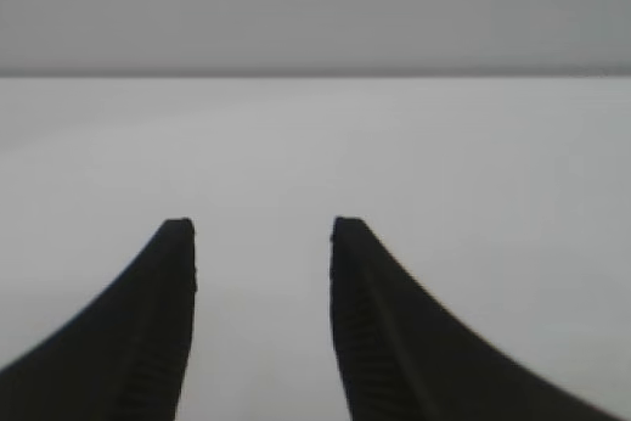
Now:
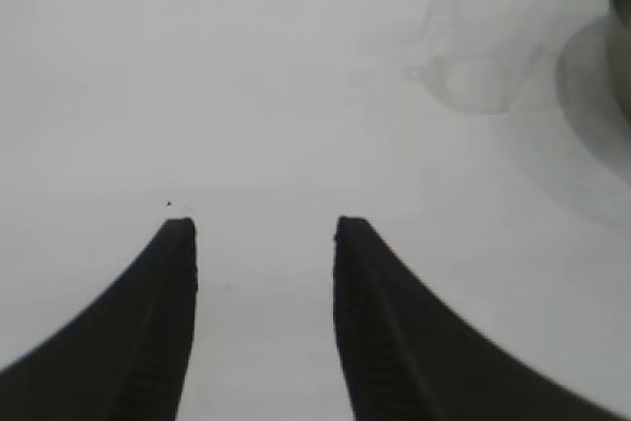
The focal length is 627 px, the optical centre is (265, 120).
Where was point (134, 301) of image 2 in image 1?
on the gripper
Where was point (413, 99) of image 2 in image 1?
out of view
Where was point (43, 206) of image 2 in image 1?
out of view
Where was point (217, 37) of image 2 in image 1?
hidden
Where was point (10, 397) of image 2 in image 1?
on the gripper
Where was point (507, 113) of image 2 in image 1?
out of view
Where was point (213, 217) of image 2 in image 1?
out of view
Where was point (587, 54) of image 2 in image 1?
out of view
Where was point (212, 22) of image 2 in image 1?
hidden
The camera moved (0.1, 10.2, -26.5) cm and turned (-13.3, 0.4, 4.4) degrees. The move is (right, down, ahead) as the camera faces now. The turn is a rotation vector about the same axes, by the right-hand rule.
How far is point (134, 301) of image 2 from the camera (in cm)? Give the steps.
In image 1: it moves with the camera, so can't triangulate
Estimated depth: about 8.8 cm
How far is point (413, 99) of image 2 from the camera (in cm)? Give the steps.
In image 1: out of view, so can't triangulate
Estimated depth: about 48.1 cm
